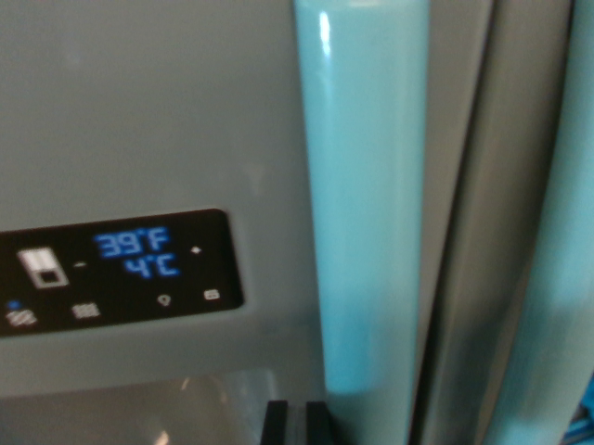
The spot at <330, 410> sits 13.6 cm from the camera.
